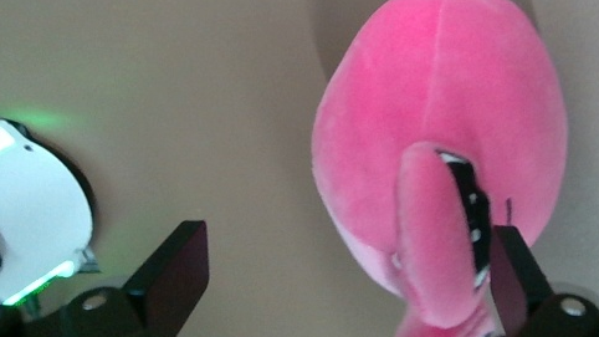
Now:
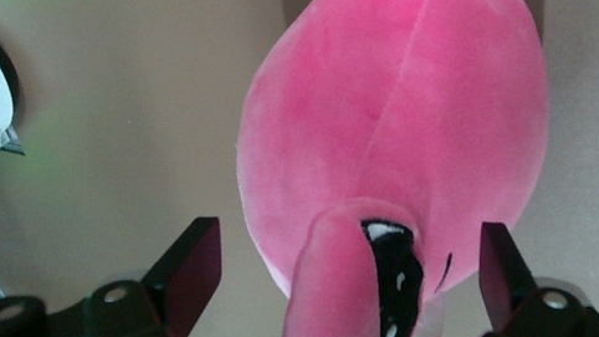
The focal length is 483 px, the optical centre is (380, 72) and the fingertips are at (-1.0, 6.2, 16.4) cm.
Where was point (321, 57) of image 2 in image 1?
[372, 70]
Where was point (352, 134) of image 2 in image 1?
[410, 113]
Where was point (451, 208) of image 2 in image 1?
[500, 156]
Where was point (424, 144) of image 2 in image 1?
[466, 109]
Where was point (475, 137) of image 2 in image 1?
[504, 98]
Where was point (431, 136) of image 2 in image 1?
[470, 102]
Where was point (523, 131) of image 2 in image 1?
[542, 93]
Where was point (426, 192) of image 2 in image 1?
[477, 144]
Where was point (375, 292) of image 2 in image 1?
[457, 193]
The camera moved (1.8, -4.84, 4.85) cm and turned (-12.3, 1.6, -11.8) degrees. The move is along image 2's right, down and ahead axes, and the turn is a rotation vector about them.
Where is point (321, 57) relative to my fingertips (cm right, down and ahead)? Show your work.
Match in image 1: (372, 70)
Lens distortion: small
With the camera's turn undone = (372, 70) rotated by (12.3, -1.6, 11.8) degrees = (370, -38)
Parallax in y = -38 - 57 = -95 px
Pixels from centre = -38 - 72 = -110 px
Depth = (focal length × move down - pixels from centre × move ahead) / parallax = (483 × (-4.84) - (-110) × 4.85) / (-95) = (-2337.72 - (-533.5)) / (-95) = -1804.22 / (-95) = 19.0 cm
Right of the camera = (x - centre x) × depth / focal length = (321 - 380) × 19.0 / 483 = -2.3 cm
Down from the camera = (y - centre y) × depth / focal length = (57 - 72) × 19.0 / 483 = -0.6 cm
Offset = (right, down, depth) - fingertips = (-2.3, -0.6, 19.0) - (-1.0, 6.2, 16.4) = (-1.3, -6.8, 2.6) cm
Between the fingers? no
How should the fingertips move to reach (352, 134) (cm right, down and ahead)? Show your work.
Match in image 1: (410, 113)
Lens distortion: small
With the camera's turn undone = (410, 113) rotated by (12.3, -1.6, 11.8) degrees = (398, 14)
Parallax in y = 14 - 134 = -120 px
Pixels from centre = 14 - 72 = -58 px
Depth = (focal length × move down - pixels from centre × move ahead) / parallax = (483 × (-4.84) - (-58) × 4.85) / (-120) = (-2337.72 - (-281.3)) / (-120) = -2056.42 / (-120) = 17.1 cm
Right of the camera = (x - centre x) × depth / focal length = (352 - 380) × 17.1 / 483 = -1.0 cm
Down from the camera = (y - centre y) × depth / focal length = (134 - 72) × 17.1 / 483 = 2.2 cm
Offset = (right, down, depth) - fingertips = (-1.0, 2.2, 17.1) - (-1.0, 6.2, 16.4) = (0.0, -4.0, 0.7) cm
Between the fingers? no
